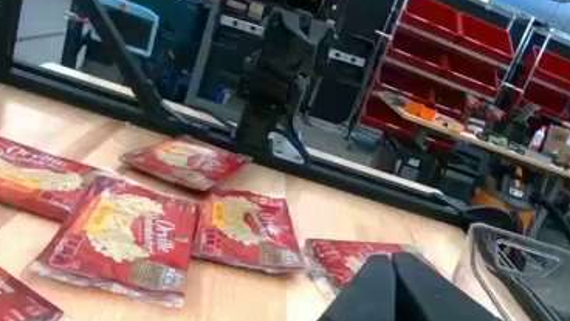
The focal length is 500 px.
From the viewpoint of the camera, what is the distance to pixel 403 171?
9.952 feet

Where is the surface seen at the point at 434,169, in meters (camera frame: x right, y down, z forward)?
(0.932, 0.058, 3.032)

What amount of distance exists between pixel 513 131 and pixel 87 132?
131.11 inches

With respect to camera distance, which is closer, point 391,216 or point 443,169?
point 391,216

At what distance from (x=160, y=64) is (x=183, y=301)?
8.446 ft

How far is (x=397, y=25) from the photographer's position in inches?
170.20

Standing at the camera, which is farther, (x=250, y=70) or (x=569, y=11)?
(x=569, y=11)

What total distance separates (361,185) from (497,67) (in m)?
4.028

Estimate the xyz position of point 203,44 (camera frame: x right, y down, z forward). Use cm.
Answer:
(-43.5, -63.3, 284.4)

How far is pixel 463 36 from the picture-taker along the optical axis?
13.926 feet

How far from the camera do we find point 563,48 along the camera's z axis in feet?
15.597

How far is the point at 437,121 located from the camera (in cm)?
312.6

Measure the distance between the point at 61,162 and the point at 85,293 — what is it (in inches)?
7.60

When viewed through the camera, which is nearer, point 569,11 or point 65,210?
point 65,210

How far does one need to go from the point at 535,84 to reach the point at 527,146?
4.196ft

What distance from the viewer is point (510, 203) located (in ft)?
10.121

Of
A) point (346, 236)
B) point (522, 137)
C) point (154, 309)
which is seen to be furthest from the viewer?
point (522, 137)

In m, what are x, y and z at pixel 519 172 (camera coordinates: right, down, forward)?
(1.597, 0.082, 3.250)

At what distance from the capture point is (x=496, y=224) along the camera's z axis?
0.780 meters

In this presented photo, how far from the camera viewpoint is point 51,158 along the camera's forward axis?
1.694ft

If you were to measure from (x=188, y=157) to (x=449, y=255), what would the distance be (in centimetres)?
37.1

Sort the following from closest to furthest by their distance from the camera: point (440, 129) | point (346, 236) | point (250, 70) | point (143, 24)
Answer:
point (346, 236), point (250, 70), point (143, 24), point (440, 129)

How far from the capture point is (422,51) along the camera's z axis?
14.343 feet
